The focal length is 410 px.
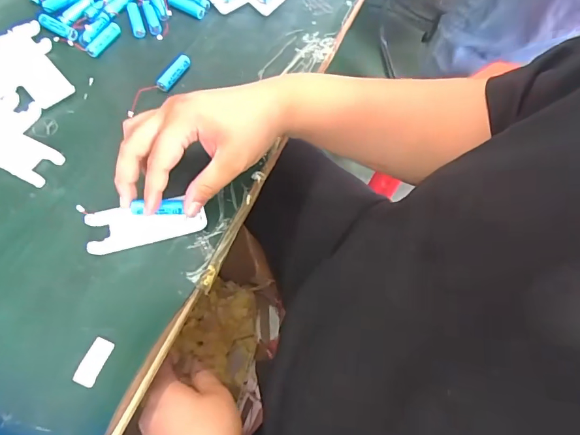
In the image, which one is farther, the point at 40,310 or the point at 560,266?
the point at 40,310

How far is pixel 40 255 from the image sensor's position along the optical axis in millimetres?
367

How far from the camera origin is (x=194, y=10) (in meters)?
0.516

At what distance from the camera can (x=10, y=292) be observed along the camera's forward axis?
34.6 cm

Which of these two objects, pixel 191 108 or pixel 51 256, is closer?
pixel 191 108

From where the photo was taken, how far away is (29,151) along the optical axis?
40.7 centimetres

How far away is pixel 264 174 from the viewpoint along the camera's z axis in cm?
42.7

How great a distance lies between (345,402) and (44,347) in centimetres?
24.3

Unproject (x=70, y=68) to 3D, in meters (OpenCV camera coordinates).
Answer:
(-0.248, -0.168, 0.467)

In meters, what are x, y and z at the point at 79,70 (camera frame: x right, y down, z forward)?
(-0.238, -0.166, 0.466)

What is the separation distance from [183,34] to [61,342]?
0.378 metres

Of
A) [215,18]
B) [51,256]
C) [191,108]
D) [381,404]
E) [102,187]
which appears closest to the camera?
[381,404]

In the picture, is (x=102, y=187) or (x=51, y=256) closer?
(x=51, y=256)

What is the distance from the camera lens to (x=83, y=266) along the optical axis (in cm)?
36.4

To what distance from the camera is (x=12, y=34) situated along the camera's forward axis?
468 mm

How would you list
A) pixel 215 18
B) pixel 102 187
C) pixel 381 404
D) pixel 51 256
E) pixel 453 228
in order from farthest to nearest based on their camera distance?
1. pixel 215 18
2. pixel 102 187
3. pixel 51 256
4. pixel 453 228
5. pixel 381 404

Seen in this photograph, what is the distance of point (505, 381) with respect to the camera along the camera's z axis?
185mm

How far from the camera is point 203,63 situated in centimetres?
48.5

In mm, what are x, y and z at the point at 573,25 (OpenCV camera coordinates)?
(566, -383, 825)

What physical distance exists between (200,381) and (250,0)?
0.463 meters

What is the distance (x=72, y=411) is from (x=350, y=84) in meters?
0.358

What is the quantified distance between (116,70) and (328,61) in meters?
0.249

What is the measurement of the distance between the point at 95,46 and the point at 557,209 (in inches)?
19.25
